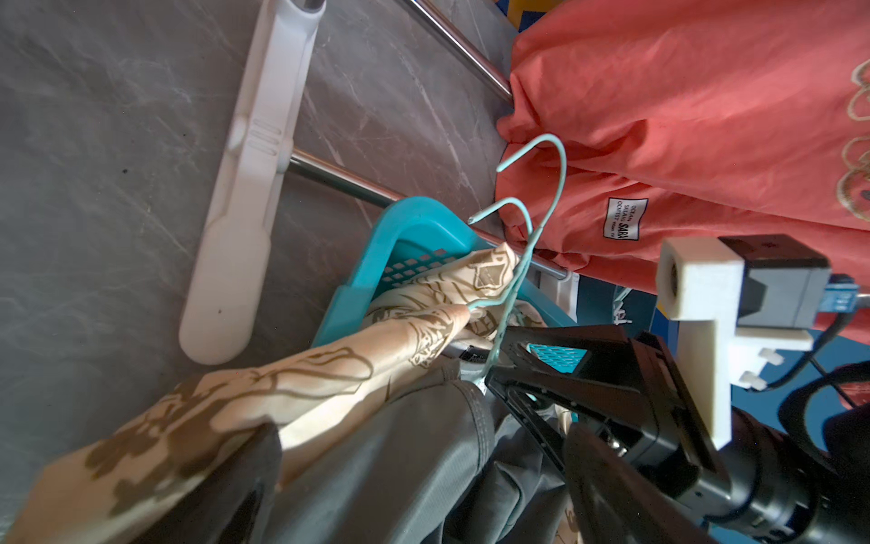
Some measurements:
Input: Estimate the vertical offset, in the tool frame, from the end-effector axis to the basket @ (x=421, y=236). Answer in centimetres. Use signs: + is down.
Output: -2.2
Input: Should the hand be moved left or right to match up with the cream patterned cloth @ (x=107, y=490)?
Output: left
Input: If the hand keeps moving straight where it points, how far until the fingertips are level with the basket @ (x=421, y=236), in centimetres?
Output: 10.6
